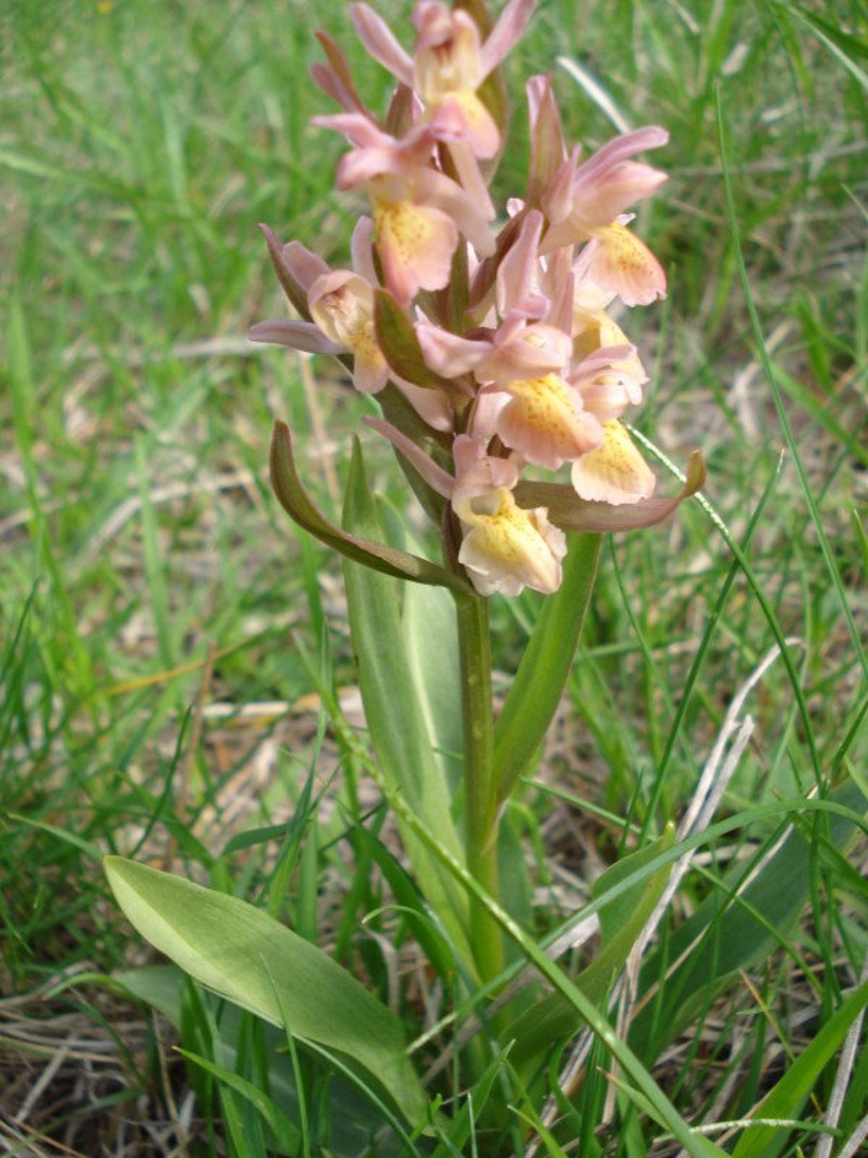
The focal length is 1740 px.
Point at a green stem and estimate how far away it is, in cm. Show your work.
Location: (479, 778)
Opposite edges: (470, 595), (488, 980)
Size in the image = √((488 - 470)² + (980 - 595)²) = 385 px
Actual size ≈ 7.2 cm
Depth = focal length · actual size / size in the image = 1740 · 7.2 / 385 = 32.5 cm
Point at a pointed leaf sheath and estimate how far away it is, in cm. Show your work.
Location: (269, 973)
Opposite edges: (104, 863), (426, 1100)
Size in the image = √((426 - 104)² + (1100 - 863)²) = 400 px
Actual size ≈ 7.0 cm
Depth = focal length · actual size / size in the image = 1740 · 7.0 / 400 = 30.4 cm
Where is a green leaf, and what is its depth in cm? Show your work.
Location: (401, 715)
Opposite edges: (353, 450), (466, 963)
Size in the image = √((466 - 353)² + (963 - 450)²) = 525 px
Actual size ≈ 10.1 cm
Depth = focal length · actual size / size in the image = 1740 · 10.1 / 525 = 33.5 cm
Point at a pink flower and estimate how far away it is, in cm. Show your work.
Location: (408, 204)
Opposite edges: (353, 113), (447, 280)
Size in the image = √((447 - 353)² + (280 - 113)²) = 192 px
Actual size ≈ 3.0 cm
Depth = focal length · actual size / size in the image = 1740 · 3.0 / 192 = 27.2 cm
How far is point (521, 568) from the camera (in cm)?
29.3
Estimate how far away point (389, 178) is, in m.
0.277
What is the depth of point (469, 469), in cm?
29.6
